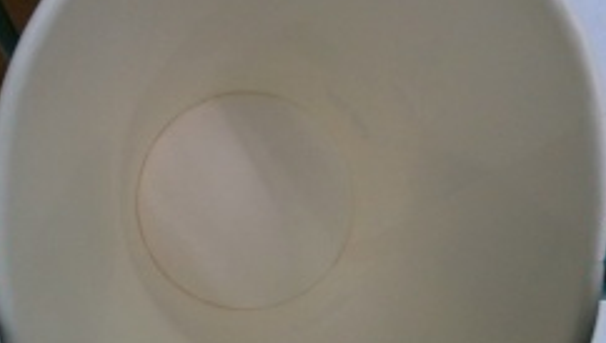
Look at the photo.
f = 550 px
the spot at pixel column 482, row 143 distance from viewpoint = 9 centimeters
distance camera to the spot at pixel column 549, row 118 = 8 centimeters
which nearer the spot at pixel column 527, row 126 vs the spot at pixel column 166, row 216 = The spot at pixel column 527, row 126
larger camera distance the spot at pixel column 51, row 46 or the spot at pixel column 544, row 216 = The spot at pixel column 544, row 216
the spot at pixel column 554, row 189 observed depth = 9 centimeters
